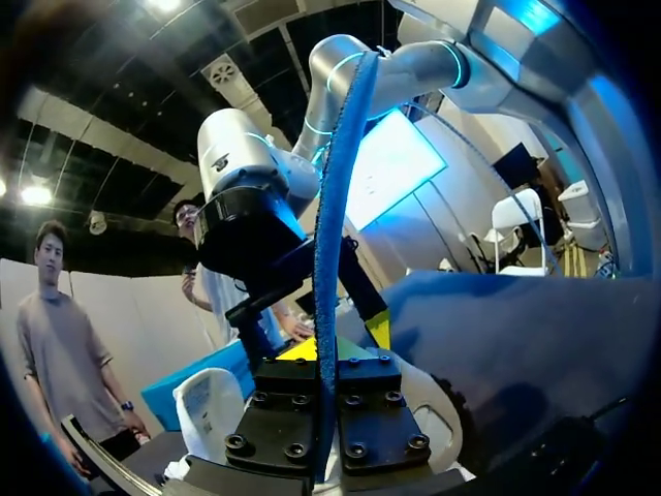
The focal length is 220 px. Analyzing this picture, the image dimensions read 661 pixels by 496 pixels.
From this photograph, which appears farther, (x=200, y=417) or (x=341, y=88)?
(x=341, y=88)

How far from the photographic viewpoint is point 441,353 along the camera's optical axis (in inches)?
9.55

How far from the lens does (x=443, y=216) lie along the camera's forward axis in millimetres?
1903

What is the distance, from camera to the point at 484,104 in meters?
0.306

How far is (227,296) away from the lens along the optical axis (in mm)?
1008

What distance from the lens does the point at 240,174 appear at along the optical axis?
0.192 m

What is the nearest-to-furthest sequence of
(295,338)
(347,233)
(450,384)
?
(450,384) < (295,338) < (347,233)

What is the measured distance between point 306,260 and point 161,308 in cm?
238.6

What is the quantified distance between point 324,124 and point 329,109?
2.48 inches

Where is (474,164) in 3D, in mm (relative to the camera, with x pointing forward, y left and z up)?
(1886, -1623, 983)

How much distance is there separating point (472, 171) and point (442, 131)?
22.36 inches

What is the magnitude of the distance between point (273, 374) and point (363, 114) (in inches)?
3.86

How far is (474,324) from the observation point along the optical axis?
0.248 m

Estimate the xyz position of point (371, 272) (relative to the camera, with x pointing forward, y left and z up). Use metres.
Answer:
(2.277, -0.452, -0.202)

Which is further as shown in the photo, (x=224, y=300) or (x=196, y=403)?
(x=224, y=300)

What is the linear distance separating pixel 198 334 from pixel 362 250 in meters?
2.084

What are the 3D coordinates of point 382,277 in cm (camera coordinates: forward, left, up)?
(223.5, -56.7, -25.4)

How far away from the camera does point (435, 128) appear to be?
6.560ft

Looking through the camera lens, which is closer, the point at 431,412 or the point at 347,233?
the point at 431,412

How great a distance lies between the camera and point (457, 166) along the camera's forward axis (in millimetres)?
1945

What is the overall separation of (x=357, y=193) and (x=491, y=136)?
1909 mm

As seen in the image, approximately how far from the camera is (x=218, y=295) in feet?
3.380

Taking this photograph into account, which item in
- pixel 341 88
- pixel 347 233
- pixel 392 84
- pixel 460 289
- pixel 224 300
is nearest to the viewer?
pixel 392 84
